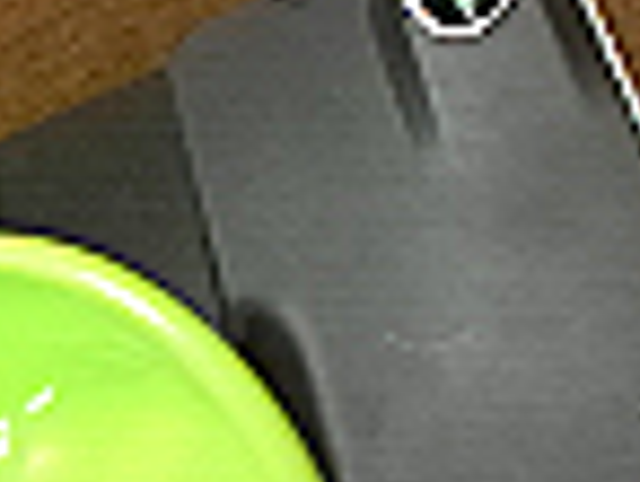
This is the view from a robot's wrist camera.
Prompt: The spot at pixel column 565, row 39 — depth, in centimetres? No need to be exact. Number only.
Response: 44

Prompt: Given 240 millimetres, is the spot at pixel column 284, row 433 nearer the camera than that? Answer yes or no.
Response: Yes

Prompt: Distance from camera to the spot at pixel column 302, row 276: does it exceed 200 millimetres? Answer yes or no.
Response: Yes

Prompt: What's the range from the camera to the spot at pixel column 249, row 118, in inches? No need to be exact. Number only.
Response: 19

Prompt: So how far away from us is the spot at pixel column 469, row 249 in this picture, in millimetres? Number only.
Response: 426

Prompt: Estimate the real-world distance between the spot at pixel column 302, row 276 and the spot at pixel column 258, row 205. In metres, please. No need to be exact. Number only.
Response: 0.05

